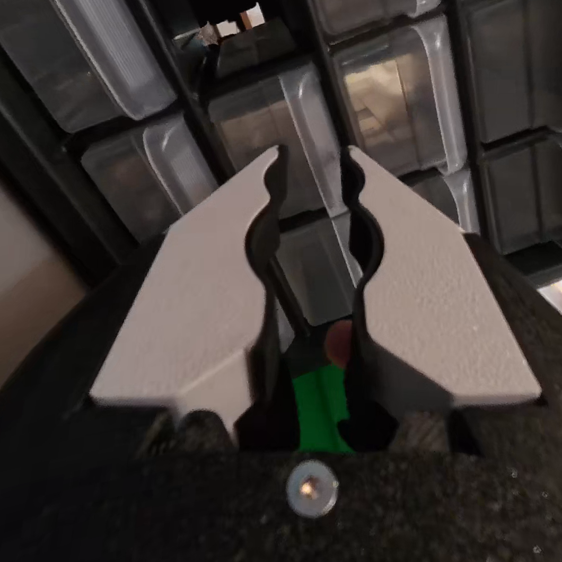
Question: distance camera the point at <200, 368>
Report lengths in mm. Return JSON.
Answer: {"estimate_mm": 73}

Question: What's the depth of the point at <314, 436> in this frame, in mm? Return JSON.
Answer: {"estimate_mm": 275}

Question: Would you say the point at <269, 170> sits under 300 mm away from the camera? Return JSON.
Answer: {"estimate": true}

